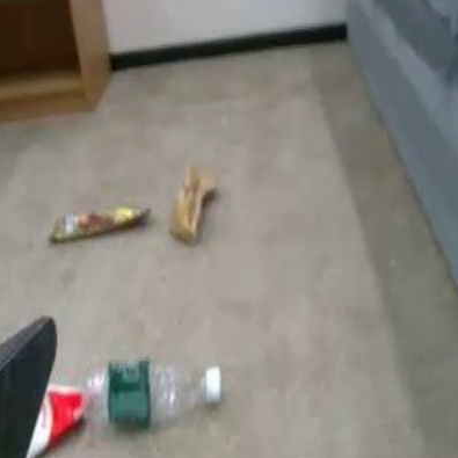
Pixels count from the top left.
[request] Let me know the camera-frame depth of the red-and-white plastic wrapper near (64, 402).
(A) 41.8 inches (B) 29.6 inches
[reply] (B) 29.6 inches
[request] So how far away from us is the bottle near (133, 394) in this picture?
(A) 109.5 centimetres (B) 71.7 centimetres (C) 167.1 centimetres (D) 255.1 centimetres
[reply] (B) 71.7 centimetres
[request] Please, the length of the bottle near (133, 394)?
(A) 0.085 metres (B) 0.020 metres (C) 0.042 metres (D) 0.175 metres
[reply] (D) 0.175 metres
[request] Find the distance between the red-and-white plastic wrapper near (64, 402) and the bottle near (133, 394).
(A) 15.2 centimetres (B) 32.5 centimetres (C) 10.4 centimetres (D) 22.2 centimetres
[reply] (C) 10.4 centimetres
